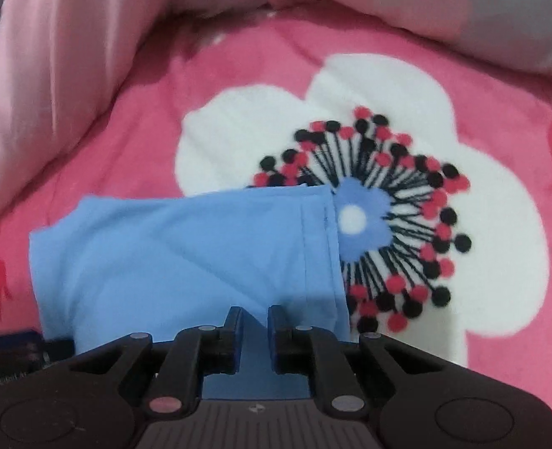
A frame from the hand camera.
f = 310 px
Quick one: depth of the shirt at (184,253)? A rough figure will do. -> about 7 inches
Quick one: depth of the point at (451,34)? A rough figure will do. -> about 6 inches
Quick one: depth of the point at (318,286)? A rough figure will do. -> about 6 inches
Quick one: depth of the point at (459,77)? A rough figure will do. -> about 7 inches
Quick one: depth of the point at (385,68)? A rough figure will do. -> about 7 inches
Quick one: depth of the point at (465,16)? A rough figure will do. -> about 5 inches
